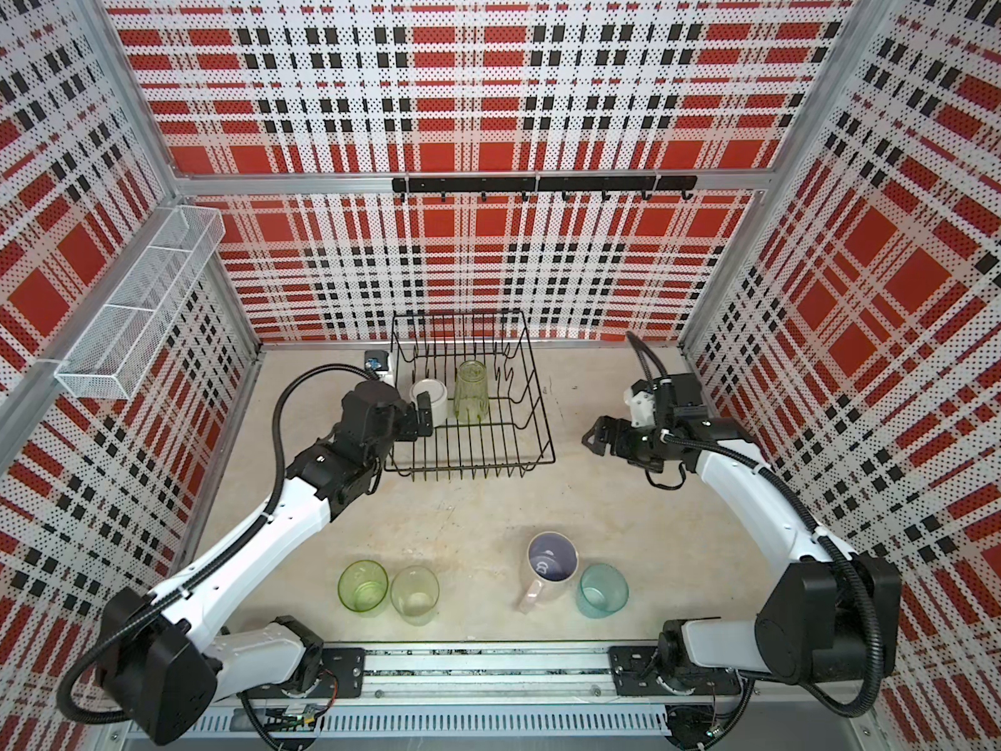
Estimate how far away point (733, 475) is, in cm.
53.6
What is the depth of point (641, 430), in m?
0.744
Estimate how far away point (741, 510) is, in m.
0.521
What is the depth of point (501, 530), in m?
0.907
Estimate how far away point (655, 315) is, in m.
1.215
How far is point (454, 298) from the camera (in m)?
1.190
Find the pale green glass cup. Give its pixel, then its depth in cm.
(415, 583), 73.9 cm
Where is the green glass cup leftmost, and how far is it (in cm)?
(363, 586), 83.1 cm
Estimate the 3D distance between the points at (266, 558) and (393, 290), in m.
0.819
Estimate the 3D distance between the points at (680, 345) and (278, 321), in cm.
109.5
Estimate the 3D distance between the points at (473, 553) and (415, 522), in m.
0.129
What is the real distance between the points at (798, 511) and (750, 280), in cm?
73.1
